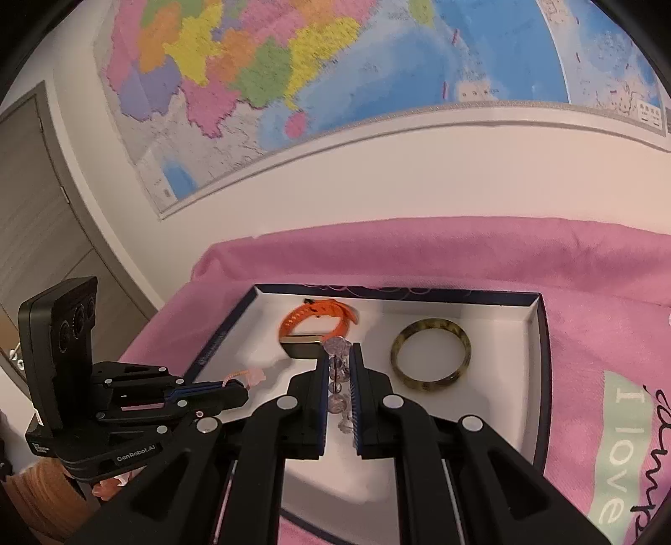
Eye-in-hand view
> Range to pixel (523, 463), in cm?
Estimated at 4.5 cm.
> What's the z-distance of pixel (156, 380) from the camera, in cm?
15.0 cm from the camera.
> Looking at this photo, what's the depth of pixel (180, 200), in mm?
444 mm, roughly.
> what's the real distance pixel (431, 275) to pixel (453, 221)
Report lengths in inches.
They're about 2.5 in apart.
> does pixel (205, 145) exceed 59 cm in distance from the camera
nope
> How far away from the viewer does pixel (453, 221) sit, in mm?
Looks like 235 mm.
